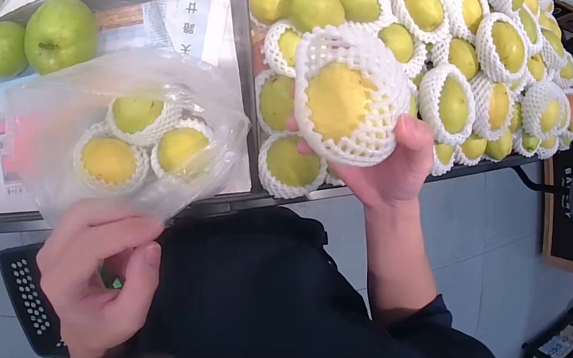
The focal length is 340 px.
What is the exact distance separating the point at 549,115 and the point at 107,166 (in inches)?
25.71

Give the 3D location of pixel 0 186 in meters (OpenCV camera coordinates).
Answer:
(-0.405, 0.014, 0.348)

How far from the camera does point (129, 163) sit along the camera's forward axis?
0.357 meters

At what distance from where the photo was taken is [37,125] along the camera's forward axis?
22.0cm

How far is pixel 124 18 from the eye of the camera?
369 mm

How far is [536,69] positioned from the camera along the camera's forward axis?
1.391ft

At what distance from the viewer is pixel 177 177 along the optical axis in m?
0.326

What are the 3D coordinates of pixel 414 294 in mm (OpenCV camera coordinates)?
(145, 128, 339)

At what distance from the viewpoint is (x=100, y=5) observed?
1.133 ft

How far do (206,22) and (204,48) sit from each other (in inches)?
1.30

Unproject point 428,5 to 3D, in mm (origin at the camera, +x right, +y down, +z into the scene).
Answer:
(186, -216, 356)

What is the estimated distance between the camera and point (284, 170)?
39.8 centimetres

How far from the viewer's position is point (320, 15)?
0.325m

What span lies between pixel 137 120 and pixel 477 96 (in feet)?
1.461

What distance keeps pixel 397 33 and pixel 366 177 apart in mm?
222

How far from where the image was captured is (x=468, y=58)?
390 millimetres

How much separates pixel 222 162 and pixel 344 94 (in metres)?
0.150

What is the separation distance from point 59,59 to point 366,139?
33.2 cm
